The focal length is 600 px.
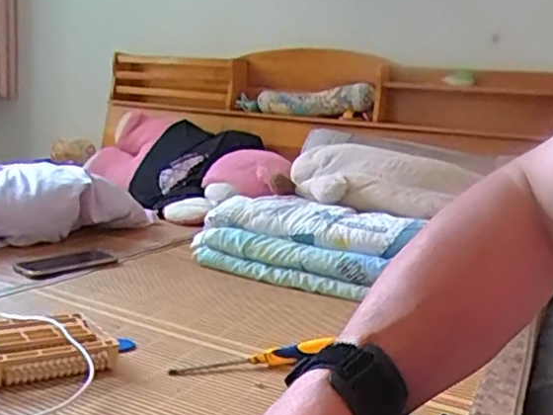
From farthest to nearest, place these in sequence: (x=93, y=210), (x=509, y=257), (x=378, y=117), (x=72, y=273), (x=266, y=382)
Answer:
1. (x=378, y=117)
2. (x=93, y=210)
3. (x=72, y=273)
4. (x=266, y=382)
5. (x=509, y=257)

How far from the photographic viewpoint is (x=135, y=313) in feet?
2.940

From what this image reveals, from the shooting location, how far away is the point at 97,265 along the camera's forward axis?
3.585ft

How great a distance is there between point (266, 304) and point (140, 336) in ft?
0.845

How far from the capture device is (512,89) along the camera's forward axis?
66.29 inches

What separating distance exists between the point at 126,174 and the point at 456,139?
0.959 m

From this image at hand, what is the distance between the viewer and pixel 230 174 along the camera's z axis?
1.616 meters

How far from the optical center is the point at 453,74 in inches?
65.43

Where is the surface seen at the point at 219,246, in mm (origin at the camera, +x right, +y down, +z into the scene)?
(-108, 74, 1146)

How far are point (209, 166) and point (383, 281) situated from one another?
1321mm

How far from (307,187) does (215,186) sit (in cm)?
35.0

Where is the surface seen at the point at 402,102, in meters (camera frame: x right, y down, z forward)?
(0.352, -0.294, 1.683)

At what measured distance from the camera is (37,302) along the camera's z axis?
0.903 meters

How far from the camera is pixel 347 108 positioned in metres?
1.740

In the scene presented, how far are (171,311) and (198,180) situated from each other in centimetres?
74.4

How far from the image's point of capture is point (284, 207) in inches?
46.70

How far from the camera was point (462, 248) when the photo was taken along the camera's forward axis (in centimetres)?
36.7

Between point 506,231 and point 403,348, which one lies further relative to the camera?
point 506,231

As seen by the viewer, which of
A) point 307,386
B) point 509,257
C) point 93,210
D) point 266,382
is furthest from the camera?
point 93,210

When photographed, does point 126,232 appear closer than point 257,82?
Yes

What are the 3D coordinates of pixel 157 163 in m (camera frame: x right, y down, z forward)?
(-0.335, -0.124, 1.702)

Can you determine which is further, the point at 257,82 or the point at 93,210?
the point at 257,82

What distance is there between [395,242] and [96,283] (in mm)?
513
